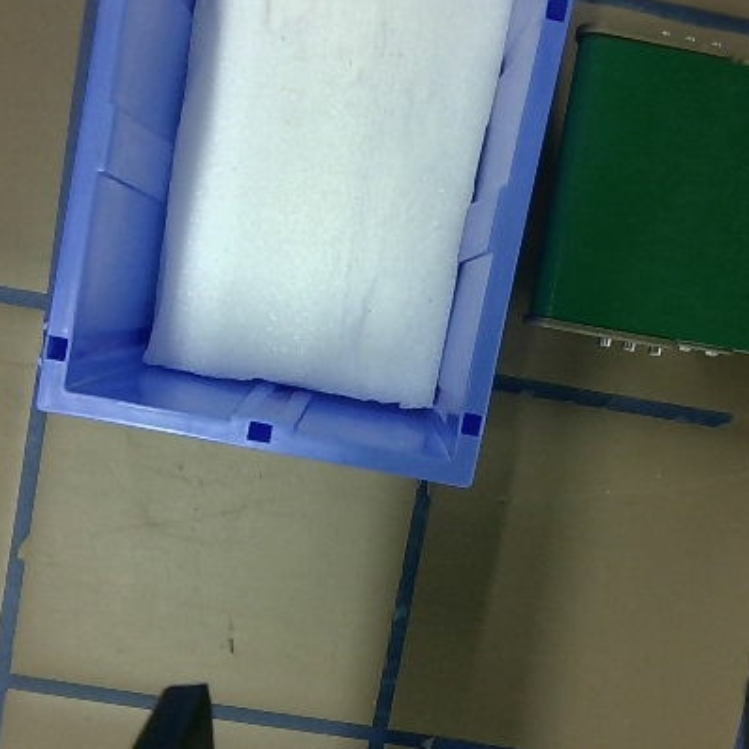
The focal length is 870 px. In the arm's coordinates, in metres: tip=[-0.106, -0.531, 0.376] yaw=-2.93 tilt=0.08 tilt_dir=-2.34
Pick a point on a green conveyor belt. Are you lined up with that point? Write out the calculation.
Green conveyor belt: at (740, 204)
Spot straight below the gripper: (401, 481)
Error right in the picture ≈ 0.188 m
Error up in the picture ≈ 0.133 m
Picture right, in the arm's axes = (cos(yaw), sin(yaw)) = (cos(-2.93), sin(-2.93)) = (-0.978, -0.210)
Picture up, in the arm's axes = (-sin(yaw), cos(yaw)) = (0.210, -0.978)
Move = error right × picture right + error up × picture up = 0.188 × (-0.978, -0.210) + 0.133 × (0.210, -0.978) = (-0.156, -0.170) m
Goal = tip + move = (-0.106, -0.531) + (-0.156, -0.170) = (-0.262, -0.701) m
Distance to move = √((-0.156)² + (-0.170)²) = 0.231 m
Lined up (within 0.02 m)? 0.231 ≥ 0.02, so no
